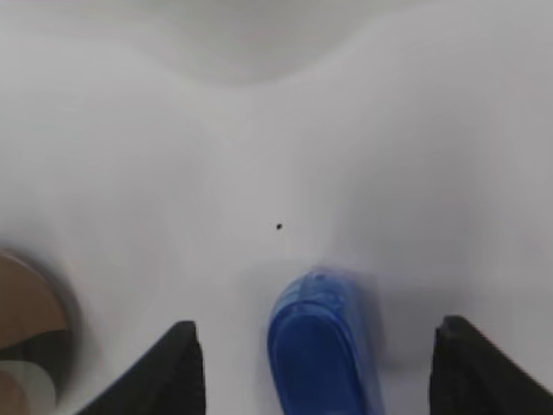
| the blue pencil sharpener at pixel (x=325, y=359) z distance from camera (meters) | 0.122 |
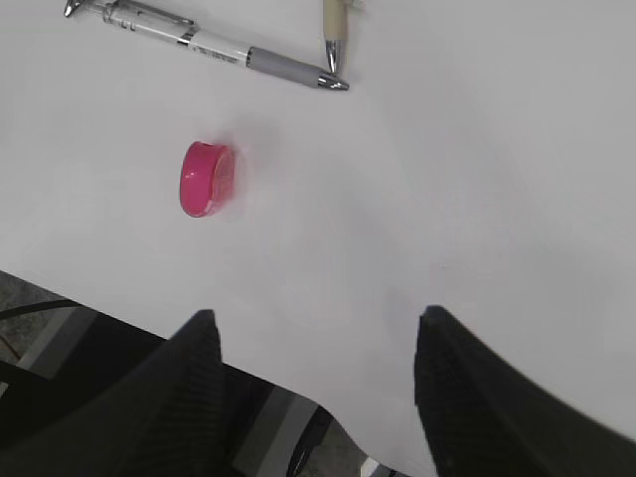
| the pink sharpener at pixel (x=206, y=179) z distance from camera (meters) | 0.259 |
